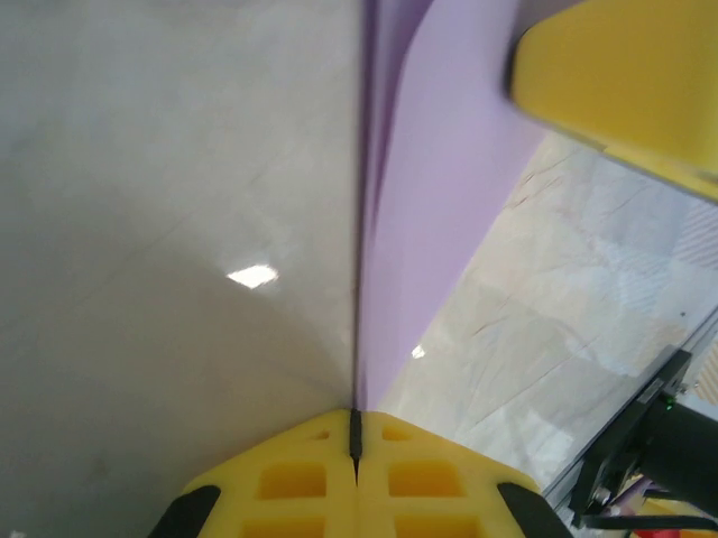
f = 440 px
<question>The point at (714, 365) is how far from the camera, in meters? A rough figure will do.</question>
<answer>It's about 0.56 m away.</answer>
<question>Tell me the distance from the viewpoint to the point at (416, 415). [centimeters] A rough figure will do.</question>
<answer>It's roughly 11 cm from the lens.</answer>
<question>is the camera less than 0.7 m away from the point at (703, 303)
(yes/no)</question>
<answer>Yes.</answer>
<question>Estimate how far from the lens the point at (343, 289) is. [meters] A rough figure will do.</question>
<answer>0.08 m or so.</answer>
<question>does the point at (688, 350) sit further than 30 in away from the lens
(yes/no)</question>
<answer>No.</answer>
